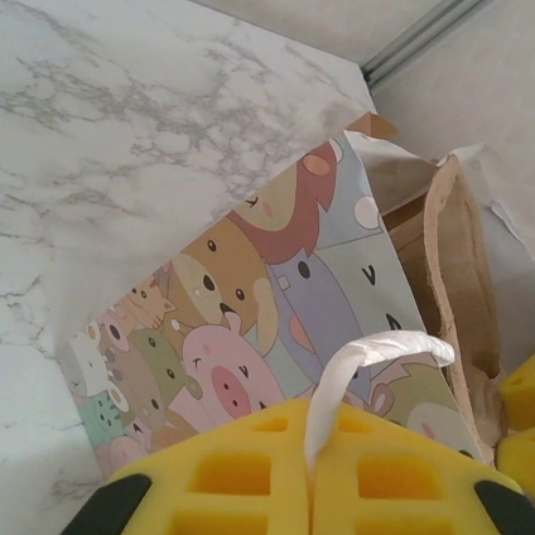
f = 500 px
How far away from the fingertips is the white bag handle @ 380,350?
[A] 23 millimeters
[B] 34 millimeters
[A]

